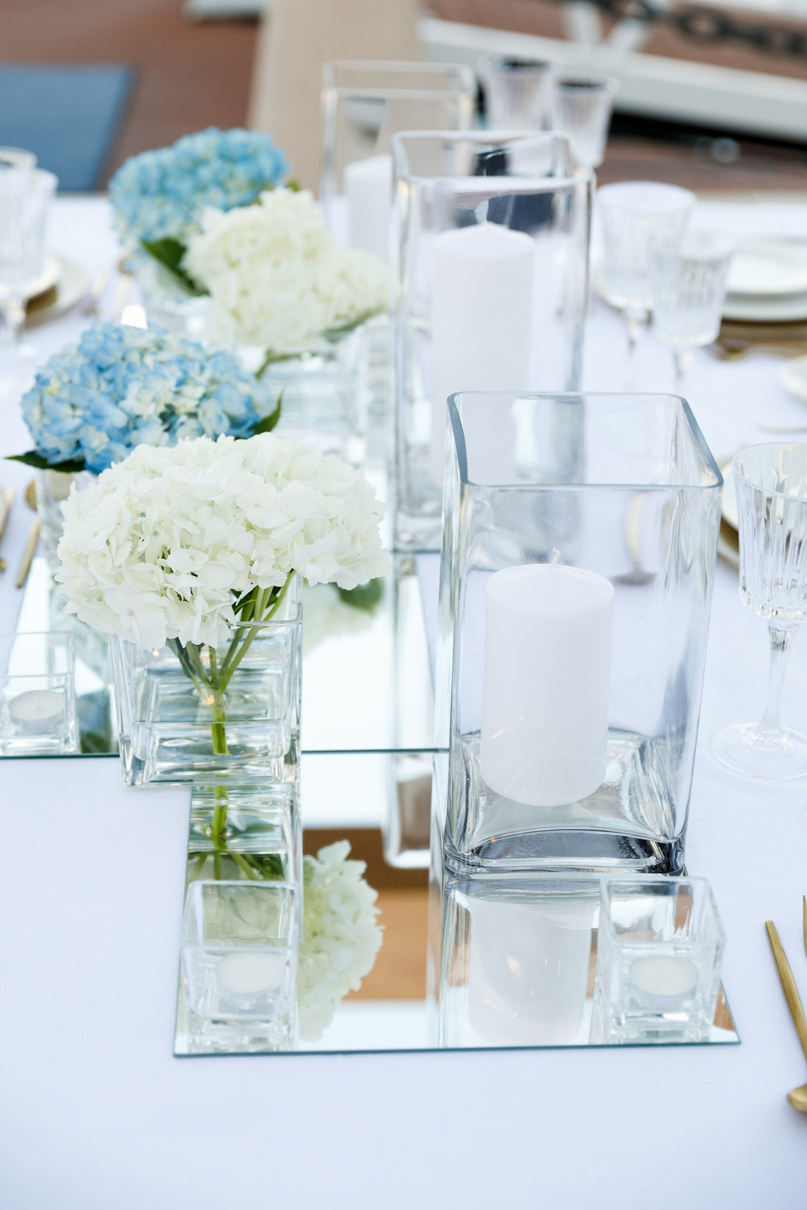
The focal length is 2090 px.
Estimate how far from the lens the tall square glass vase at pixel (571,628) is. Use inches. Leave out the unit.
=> 46.6
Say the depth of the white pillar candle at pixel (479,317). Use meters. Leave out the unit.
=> 1.527
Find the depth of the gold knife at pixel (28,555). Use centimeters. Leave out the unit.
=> 150.6
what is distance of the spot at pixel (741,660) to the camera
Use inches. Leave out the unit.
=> 55.6
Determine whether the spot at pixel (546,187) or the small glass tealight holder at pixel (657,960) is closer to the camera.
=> small glass tealight holder at pixel (657,960)
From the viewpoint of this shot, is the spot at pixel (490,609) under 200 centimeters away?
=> yep
